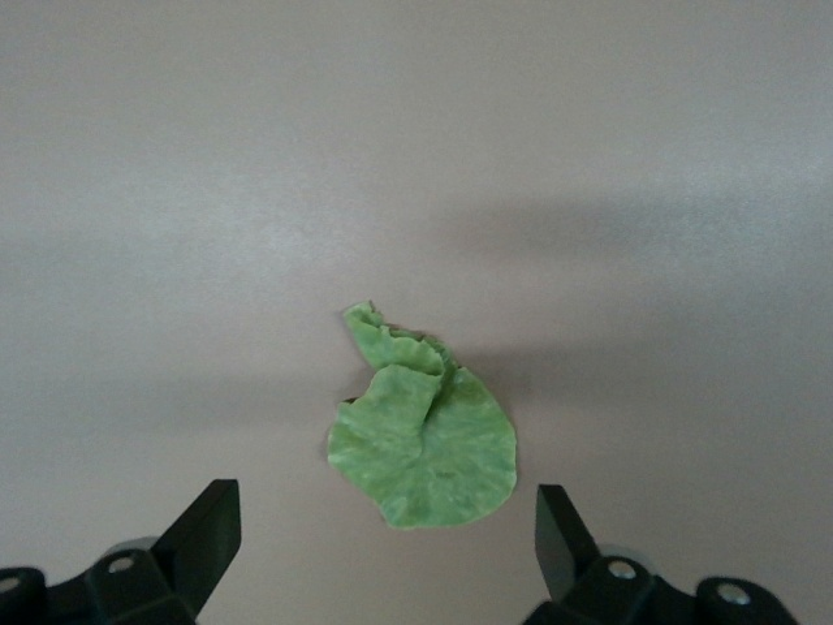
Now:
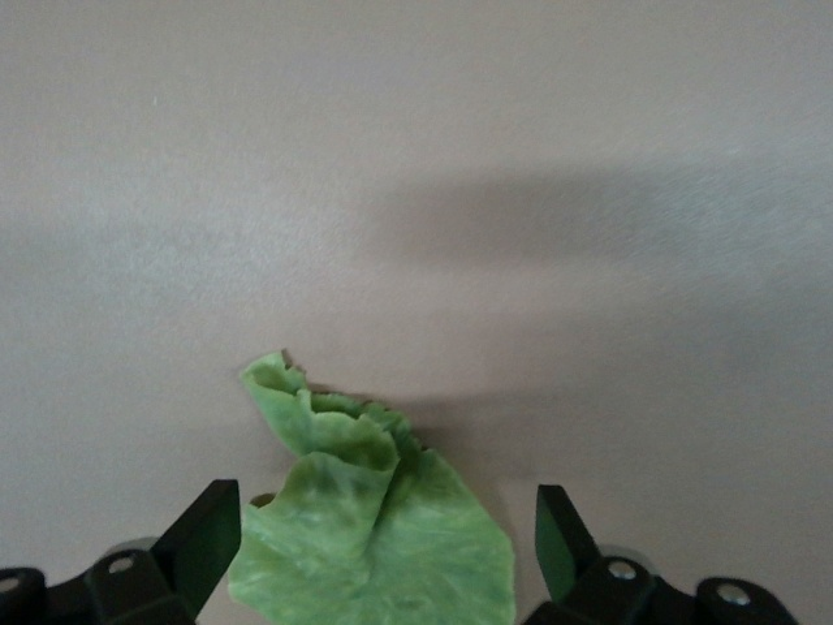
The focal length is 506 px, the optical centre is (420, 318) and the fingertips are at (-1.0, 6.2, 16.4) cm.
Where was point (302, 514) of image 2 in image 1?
[381, 405]
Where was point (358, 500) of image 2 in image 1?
[418, 396]
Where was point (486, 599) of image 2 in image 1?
[496, 469]
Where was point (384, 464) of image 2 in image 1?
[436, 373]
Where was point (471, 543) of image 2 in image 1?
[488, 431]
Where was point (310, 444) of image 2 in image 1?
[388, 359]
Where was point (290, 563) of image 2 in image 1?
[369, 443]
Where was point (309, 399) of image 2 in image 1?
[387, 331]
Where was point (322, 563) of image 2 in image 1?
[390, 442]
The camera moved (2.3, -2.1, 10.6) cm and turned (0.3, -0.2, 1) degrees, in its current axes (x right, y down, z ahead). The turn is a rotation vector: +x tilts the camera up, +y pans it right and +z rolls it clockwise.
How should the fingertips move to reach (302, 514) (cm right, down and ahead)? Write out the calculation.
In image 1: (381, 405)
Lens distortion: small
Without the rotation = (381, 405) rotated by (-0.3, 0.2, -1) degrees = (384, 408)
Parallax in y = 408 - 514 = -106 px
Pixels from centre = 408 - 318 = 90 px
Depth = (focal length × move down - pixels from centre × move ahead) / parallax = (506 × (-2.1) - 90 × 10.6) / (-106) = (-1062.6 - 954) / (-106) = -2016.6 / (-106) = 19.0 cm
Right of the camera = (x - centre x) × depth / focal length = (302 - 420) × 19.0 / 506 = -4.4 cm
Down from the camera = (y - centre y) × depth / focal length = (514 - 318) × 19.0 / 506 = 7.4 cm
From the fingertips = (right, down, depth) - fingertips = (-4.4, 7.4, 19.0) - (-1.0, 6.2, 16.4) = (-3.4, 1.2, 2.6) cm
Would the fingertips close on that exact spot? no
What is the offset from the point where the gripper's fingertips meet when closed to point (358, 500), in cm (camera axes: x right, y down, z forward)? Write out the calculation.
In image 1: (418, 396)
Lens distortion: small
Without the rotation = (418, 396) rotated by (-0.3, 0.2, -1) degrees = (421, 399)
Parallax in y = 399 - 500 = -101 px
Pixels from centre = 399 - 318 = 81 px
Depth = (focal length × move down - pixels from centre × move ahead) / parallax = (506 × (-2.1) - 81 × 10.6) / (-101) = (-1062.6 - 858.6) / (-101) = -1921.2 / (-101) = 19.0 cm
Right of the camera = (x - centre x) × depth / focal length = (358 - 420) × 19.0 / 506 = -2.3 cm
Down from the camera = (y - centre y) × depth / focal length = (500 - 318) × 19.0 / 506 = 6.8 cm
From the fingertips = (right, down, depth) - fingertips = (-2.3, 6.8, 19.0) - (-1.0, 6.2, 16.4) = (-1.3, 0.6, 2.6) cm
Would the fingertips close on that exact spot? no
